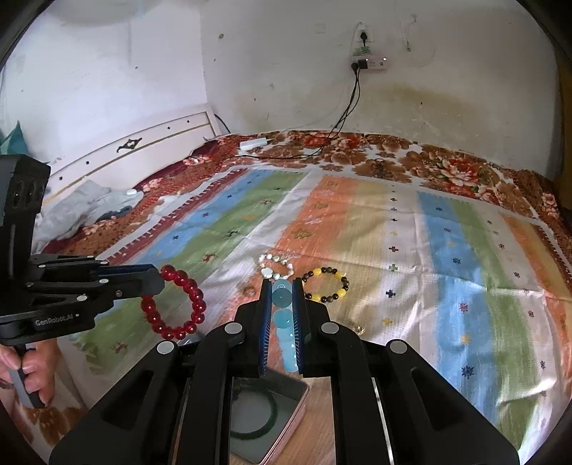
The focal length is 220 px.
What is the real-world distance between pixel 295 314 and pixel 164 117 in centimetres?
126.0

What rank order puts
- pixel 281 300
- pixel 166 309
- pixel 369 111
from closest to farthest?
pixel 281 300 < pixel 166 309 < pixel 369 111

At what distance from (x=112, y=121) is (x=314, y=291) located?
3.635ft

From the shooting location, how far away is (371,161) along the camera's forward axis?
804mm

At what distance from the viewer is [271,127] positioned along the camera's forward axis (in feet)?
3.73

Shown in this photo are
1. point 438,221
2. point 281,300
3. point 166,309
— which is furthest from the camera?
point 438,221

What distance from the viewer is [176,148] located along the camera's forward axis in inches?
40.22

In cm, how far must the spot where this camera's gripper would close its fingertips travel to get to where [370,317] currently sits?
21.2

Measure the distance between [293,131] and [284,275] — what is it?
3.077ft

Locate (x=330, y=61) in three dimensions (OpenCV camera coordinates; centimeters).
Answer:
(21.7, -82.3, 79.0)

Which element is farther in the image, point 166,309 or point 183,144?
point 183,144

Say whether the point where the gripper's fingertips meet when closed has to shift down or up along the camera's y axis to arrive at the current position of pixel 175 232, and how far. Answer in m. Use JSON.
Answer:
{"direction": "up", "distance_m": 0.041}

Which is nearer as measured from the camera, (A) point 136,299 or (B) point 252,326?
(B) point 252,326

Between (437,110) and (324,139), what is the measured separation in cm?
59.1

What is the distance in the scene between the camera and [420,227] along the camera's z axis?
446 mm

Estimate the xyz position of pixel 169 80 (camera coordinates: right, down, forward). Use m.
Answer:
(-0.653, -0.866, 0.883)

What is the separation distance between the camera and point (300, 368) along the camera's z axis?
68 mm

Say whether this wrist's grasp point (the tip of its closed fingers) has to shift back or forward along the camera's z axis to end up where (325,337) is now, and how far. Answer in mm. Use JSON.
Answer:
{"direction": "back", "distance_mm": 56}

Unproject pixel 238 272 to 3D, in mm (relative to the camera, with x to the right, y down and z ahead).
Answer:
(-82, 67, 382)

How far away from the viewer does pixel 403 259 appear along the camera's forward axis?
0.37 metres

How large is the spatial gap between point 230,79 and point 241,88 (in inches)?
3.98

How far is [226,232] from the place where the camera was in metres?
0.49

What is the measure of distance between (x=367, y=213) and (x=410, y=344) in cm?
34.6

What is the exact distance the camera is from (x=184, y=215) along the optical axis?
57.1 cm

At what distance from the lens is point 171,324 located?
0.911 feet

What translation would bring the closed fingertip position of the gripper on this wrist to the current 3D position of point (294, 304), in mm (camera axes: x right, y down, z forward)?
(3, -4, -29)

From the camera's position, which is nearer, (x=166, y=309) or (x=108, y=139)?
(x=166, y=309)
